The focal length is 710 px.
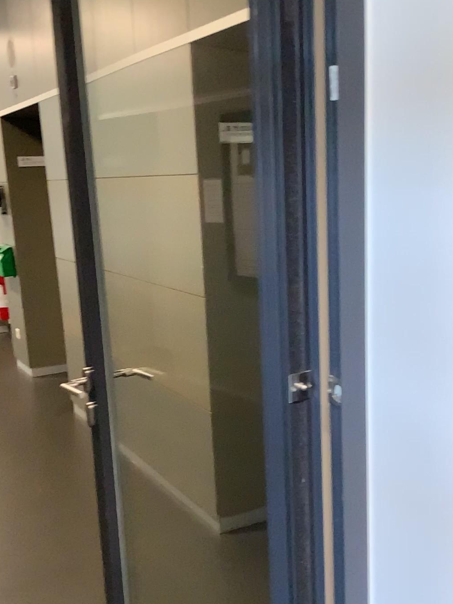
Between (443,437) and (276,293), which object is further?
(276,293)

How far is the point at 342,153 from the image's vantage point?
44.2 inches

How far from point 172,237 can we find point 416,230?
2.29 meters

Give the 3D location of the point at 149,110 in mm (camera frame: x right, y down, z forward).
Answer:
(-340, -848, 3186)

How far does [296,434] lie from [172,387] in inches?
90.5

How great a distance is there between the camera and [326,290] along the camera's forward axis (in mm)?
1171

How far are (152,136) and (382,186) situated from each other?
2265mm

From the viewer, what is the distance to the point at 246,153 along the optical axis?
2.80 m

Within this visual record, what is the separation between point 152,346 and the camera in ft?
11.8

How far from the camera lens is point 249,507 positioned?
3.21m

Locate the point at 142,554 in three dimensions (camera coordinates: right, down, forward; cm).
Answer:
(-36, 109, 303)

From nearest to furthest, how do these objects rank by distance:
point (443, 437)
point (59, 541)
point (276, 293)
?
point (443, 437) < point (276, 293) < point (59, 541)

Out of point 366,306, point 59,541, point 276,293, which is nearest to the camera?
point 366,306

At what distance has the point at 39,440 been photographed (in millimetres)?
4407

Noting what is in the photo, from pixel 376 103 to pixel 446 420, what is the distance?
49 cm

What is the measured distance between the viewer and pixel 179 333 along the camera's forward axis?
11.0ft

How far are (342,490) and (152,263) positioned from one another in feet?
7.68

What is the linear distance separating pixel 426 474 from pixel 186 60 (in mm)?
2329

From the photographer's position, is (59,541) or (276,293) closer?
(276,293)

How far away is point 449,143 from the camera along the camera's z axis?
0.98m

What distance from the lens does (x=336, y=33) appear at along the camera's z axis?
111 centimetres

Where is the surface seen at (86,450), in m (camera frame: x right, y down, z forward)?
(-0.84, 0.89, 4.24)
